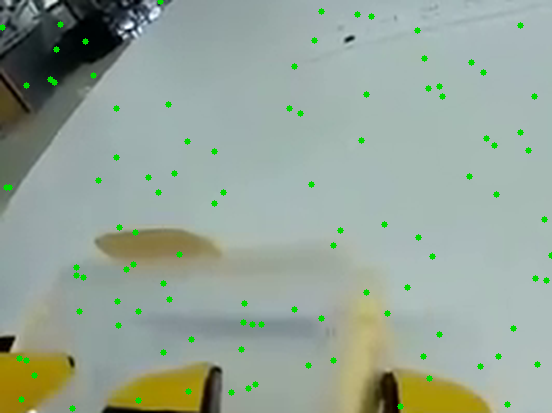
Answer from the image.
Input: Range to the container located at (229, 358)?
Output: 8.5 in from the camera.
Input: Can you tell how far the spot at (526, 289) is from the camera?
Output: Around 6.6 in.
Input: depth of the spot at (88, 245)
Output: 14.1 in, roughly.
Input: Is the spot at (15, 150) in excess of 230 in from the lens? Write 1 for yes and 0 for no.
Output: 0
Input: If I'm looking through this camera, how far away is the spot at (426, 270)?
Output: That's 7.9 in.
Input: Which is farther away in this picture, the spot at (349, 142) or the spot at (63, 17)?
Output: The spot at (63, 17) is more distant.
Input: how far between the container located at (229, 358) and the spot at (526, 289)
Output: Approximately 5.8 in.
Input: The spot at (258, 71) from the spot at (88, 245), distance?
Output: Somewhere around 9.5 in.
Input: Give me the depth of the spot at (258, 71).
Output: The depth is 17.1 in.
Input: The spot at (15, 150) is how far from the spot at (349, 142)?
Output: Approximately 137.4 in.
